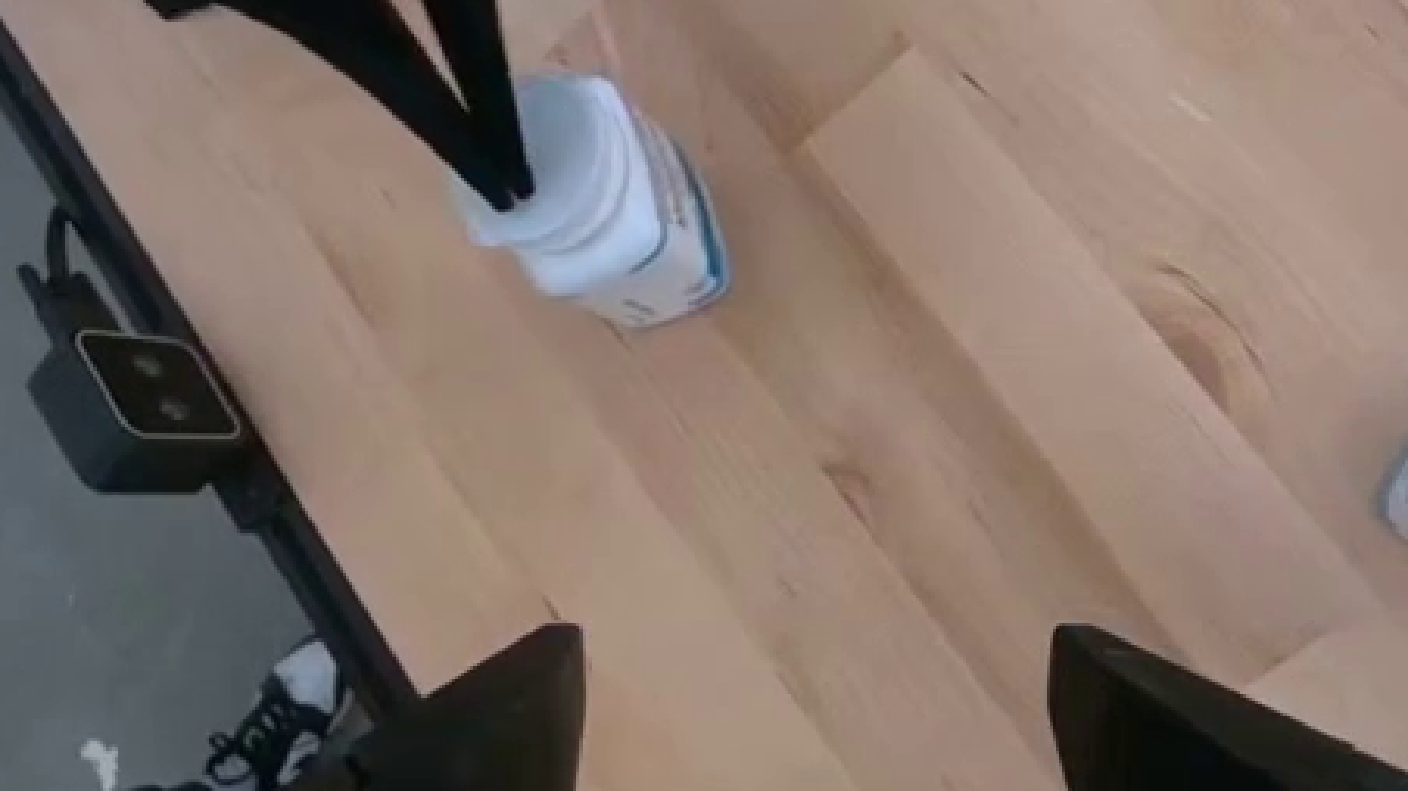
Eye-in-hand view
The width across the small black box at pixel 123,387 works out to 5.4 cm.
